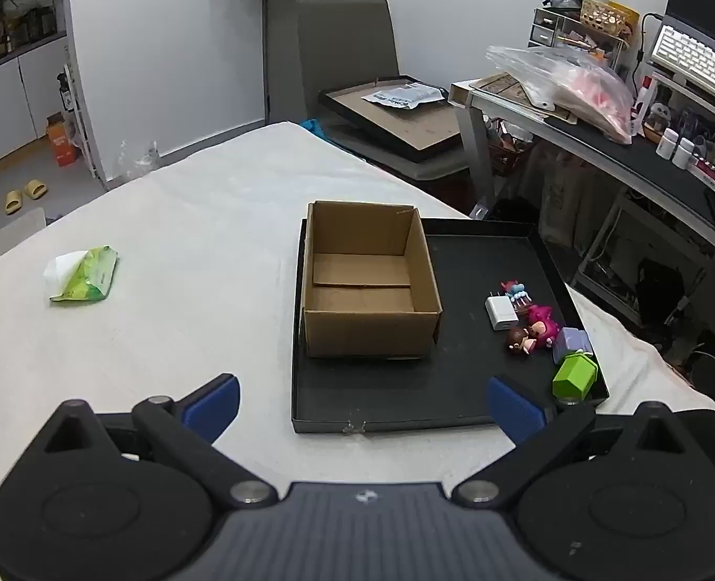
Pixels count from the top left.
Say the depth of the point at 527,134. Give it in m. 0.890 meters
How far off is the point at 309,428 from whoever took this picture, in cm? 39.3 centimeters
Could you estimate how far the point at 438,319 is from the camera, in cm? 41.8 centimeters
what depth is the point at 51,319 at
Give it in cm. 47.6 centimeters
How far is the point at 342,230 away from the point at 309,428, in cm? 28.8 centimeters
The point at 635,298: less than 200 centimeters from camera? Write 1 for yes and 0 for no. 1
